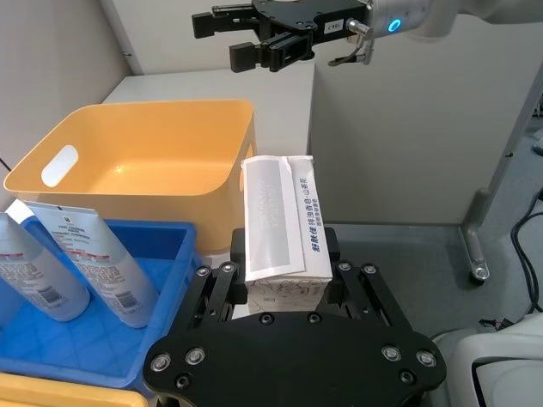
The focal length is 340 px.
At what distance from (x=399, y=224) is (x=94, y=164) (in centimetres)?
98.9

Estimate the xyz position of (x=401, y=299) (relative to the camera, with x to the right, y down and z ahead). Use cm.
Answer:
(41.8, 30.8, 108.1)

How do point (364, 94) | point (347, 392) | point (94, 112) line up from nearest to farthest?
1. point (347, 392)
2. point (94, 112)
3. point (364, 94)

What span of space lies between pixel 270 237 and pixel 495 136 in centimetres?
98.8

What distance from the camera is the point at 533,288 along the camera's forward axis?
3.516ft

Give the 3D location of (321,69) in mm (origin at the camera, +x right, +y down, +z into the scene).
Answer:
(122, -324, 817)

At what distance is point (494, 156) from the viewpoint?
951 mm

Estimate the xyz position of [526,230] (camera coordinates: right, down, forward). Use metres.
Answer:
(0.945, 0.100, 1.241)

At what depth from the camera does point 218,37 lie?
30.63 inches

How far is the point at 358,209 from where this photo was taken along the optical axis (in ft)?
3.76

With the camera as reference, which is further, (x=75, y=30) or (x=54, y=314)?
(x=75, y=30)

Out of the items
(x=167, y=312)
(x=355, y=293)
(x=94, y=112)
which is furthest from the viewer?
(x=94, y=112)

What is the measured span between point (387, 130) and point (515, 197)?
83.4 centimetres

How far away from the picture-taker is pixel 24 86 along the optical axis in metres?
0.58

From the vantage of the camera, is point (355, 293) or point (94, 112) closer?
point (355, 293)

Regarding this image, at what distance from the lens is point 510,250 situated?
1.18m

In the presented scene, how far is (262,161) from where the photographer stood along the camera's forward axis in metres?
0.17

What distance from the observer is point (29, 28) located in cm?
58.0

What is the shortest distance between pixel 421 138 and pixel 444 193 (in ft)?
0.80

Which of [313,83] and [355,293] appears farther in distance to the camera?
[313,83]

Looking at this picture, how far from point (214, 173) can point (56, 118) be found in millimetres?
370

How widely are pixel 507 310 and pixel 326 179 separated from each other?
684 mm

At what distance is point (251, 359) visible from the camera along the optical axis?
0.335 ft
